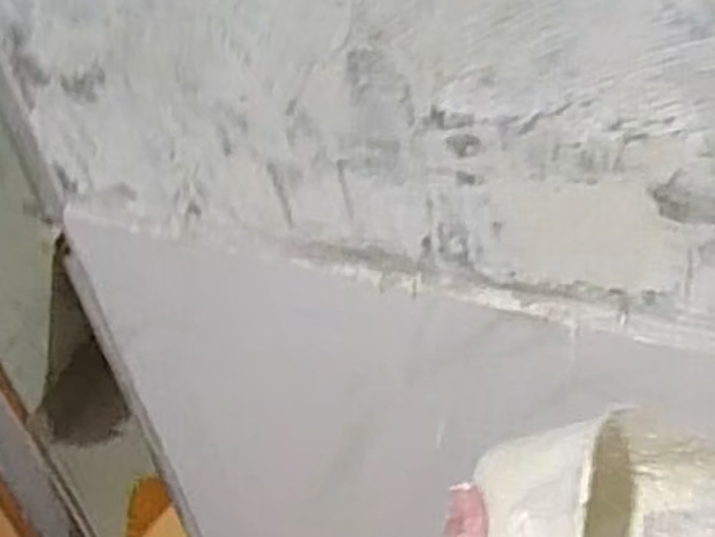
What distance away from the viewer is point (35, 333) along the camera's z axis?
6.387 feet

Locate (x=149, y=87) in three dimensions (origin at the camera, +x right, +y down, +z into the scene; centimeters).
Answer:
(-12.2, -10.5, 58.5)

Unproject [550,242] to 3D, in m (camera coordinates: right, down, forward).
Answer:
(0.108, -0.014, 0.519)

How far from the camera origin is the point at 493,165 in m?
0.50

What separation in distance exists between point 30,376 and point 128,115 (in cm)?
150.1

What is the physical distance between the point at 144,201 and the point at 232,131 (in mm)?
104

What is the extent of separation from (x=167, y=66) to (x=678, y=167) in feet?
0.96

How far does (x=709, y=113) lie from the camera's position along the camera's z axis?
0.43 m

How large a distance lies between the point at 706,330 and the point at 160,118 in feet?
1.13

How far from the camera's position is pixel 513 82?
0.47 meters

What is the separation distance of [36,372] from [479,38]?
1.71m

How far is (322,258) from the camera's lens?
605 millimetres

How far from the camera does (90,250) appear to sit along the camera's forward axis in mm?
705

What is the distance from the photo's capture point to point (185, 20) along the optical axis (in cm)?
54.0

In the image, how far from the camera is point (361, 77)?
0.51m

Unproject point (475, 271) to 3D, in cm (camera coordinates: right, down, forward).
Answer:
(7.1, 0.3, 55.5)

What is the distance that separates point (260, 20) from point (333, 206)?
11.2 cm

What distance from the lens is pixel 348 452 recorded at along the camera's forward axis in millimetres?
722
